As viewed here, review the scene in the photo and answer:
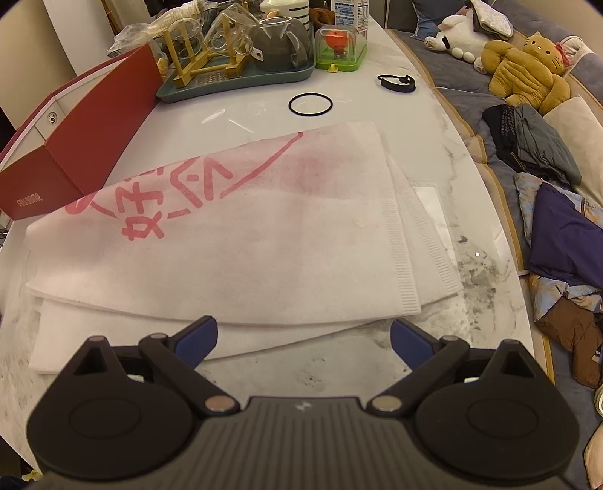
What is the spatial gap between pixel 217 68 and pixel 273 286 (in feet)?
1.29

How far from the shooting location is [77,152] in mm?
225

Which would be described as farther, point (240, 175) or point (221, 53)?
point (221, 53)

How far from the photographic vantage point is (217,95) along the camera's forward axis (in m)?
0.35

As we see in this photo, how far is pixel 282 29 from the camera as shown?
31.1cm

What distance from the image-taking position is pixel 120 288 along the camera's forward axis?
0.667 ft

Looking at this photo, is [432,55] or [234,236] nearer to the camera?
[234,236]

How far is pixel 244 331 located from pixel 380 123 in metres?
0.26

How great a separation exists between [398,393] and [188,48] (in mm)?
542

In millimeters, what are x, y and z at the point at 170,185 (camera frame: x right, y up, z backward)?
(-104, 56, -200)

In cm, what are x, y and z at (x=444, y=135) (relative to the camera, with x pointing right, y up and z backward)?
(15.9, 13.7, -26.7)

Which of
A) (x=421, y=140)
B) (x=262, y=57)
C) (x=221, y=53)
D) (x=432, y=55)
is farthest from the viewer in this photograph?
(x=432, y=55)

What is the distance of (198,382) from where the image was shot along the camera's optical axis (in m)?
0.06

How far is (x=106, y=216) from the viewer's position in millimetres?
201

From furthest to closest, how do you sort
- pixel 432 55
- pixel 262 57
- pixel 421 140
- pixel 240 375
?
pixel 432 55 > pixel 262 57 > pixel 421 140 > pixel 240 375

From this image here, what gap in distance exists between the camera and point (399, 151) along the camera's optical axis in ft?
0.84

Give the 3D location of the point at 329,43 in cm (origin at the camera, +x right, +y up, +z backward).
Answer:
(4.0, 31.9, -33.2)

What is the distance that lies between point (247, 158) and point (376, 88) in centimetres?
23.4

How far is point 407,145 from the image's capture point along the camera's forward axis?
26.0 centimetres

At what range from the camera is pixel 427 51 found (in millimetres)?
1085

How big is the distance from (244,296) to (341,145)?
158 mm

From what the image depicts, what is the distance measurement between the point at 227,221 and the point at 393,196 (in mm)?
135

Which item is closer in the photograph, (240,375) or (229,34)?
(240,375)
